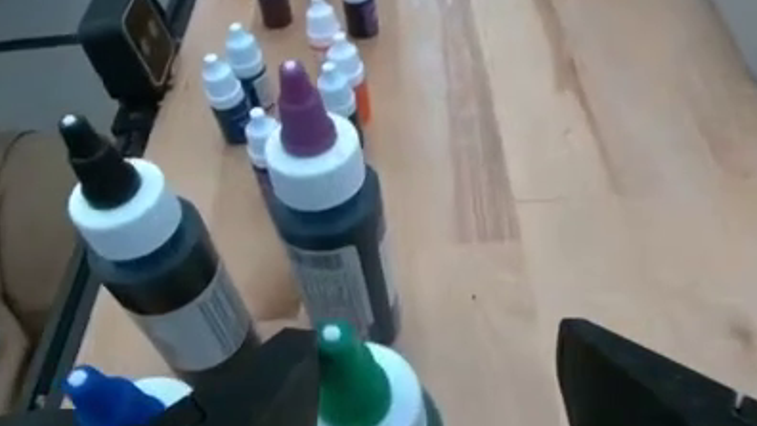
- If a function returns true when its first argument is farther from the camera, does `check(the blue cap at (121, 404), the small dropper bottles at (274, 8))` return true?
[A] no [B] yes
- A
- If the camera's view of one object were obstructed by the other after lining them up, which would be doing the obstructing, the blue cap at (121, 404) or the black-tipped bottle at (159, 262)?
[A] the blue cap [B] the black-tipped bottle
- A
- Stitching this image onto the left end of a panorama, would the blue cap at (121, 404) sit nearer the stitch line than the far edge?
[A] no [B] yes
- A
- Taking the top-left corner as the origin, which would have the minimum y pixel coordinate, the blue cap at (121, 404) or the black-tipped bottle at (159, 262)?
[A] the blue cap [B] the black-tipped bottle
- B
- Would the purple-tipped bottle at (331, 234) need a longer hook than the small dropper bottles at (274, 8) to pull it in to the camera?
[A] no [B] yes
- A
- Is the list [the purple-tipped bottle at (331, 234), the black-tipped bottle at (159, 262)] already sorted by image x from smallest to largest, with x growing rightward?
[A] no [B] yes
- A
